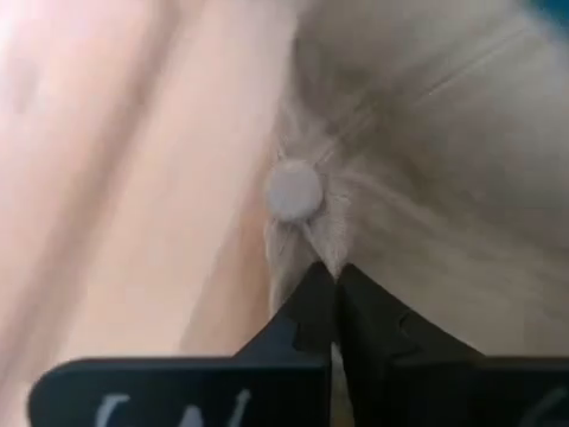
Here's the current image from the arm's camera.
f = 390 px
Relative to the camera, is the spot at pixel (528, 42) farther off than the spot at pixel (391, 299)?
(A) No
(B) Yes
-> (B) Yes
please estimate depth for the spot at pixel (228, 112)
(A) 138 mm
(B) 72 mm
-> (A) 138 mm
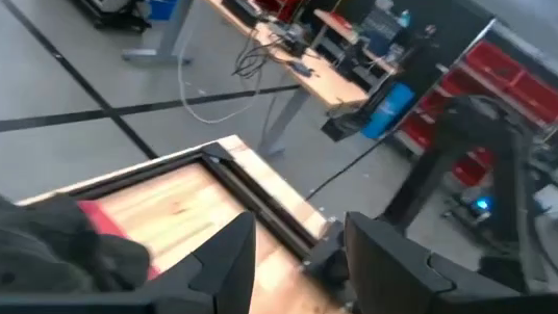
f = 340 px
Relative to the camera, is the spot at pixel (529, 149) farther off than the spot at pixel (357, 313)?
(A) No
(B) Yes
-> (A) No
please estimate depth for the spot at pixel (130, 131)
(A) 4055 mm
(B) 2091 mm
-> (B) 2091 mm
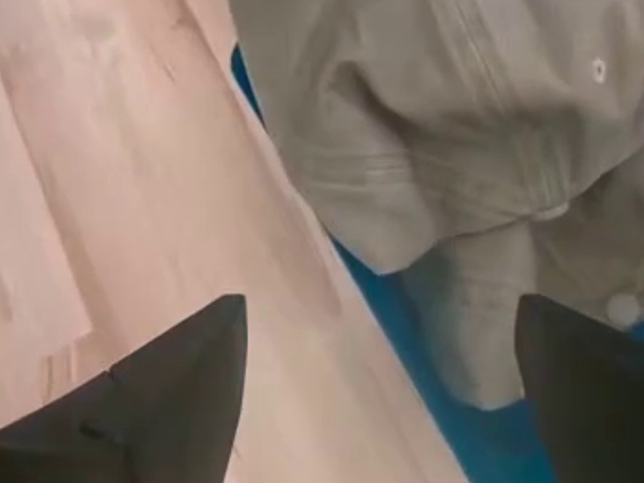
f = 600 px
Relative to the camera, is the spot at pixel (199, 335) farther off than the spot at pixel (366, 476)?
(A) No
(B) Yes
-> (A) No
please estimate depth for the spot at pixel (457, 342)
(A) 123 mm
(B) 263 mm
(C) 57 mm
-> (B) 263 mm
